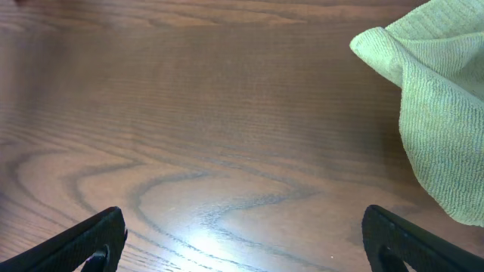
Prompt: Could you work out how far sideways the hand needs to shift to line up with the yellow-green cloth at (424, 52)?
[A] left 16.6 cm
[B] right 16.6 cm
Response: B

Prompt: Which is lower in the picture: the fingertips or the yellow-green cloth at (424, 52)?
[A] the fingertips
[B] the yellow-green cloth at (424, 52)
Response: A

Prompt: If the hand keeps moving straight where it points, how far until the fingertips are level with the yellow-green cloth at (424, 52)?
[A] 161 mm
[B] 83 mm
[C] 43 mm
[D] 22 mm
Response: A

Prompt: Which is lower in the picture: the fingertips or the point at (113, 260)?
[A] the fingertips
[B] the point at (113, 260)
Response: B

